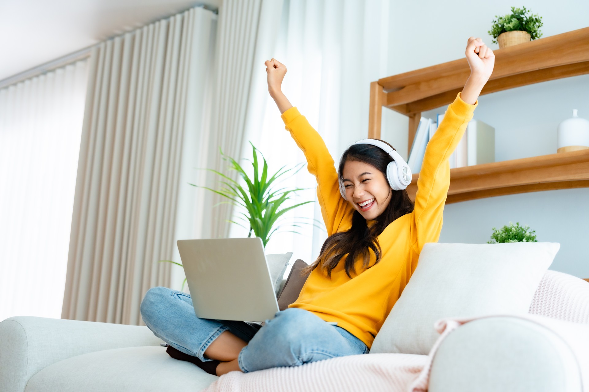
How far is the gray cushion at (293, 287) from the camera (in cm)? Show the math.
Endpoints: (304, 261), (281, 310)
True span ≈ 18.2 cm
Apparent span = sqrt((304 - 281)^2 + (310 - 261)^2) = 54 px
Focal length ≈ 510 px
Depth = focal length * true span / apparent span = 510 * 18.2 / 54 = 171.9 cm
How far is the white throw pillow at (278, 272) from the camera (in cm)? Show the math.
Endpoints: (291, 251), (275, 293)
True span ≈ 16.2 cm
Apparent span = sqrt((291 - 275)^2 + (293 - 251)^2) = 45 px
Depth = focal length * true span / apparent span = 510 * 16.2 / 45 = 183.6 cm
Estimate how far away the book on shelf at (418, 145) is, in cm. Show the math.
Endpoints: (427, 118), (412, 173)
True span ≈ 24.8 cm
Apparent span = sqrt((427 - 412)^2 + (173 - 118)^2) = 57 px
Depth = focal length * true span / apparent span = 510 * 24.8 / 57 = 221.9 cm
